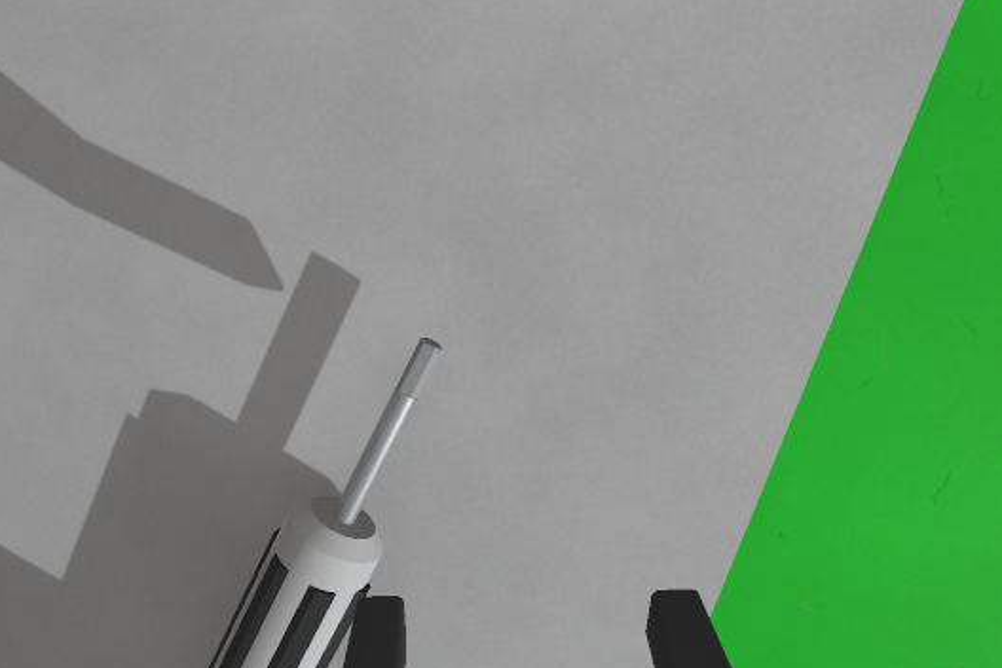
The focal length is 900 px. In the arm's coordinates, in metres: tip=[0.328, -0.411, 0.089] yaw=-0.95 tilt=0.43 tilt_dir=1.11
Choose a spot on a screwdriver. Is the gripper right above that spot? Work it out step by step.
Screwdriver: at (293, 617)
Spot straight below the gripper: (554, 503)
Error right in the image ≈ -0.045 m
Error up in the image ≈ -0.017 m
Image right, in the arm's axes = (cos(yaw), sin(yaw)) = (cos(-0.95), sin(-0.95)) = (0.582, -0.813)
Image up, in the arm's axes = (-sin(yaw), cos(yaw)) = (0.813, 0.582)
Move = error right × image right + error up × image up = -0.045 × (0.582, -0.813) + (-0.017) × (0.813, 0.582) = (-0.040, 0.027) m
New position = tip + move = (0.328, -0.411) + (-0.040, 0.027) = (0.288, -0.384) m
Distance to move = √((-0.040)² + 0.027²) = 0.048 m
Lined up (within 0.02 m)? 0.048 ≥ 0.02, so no
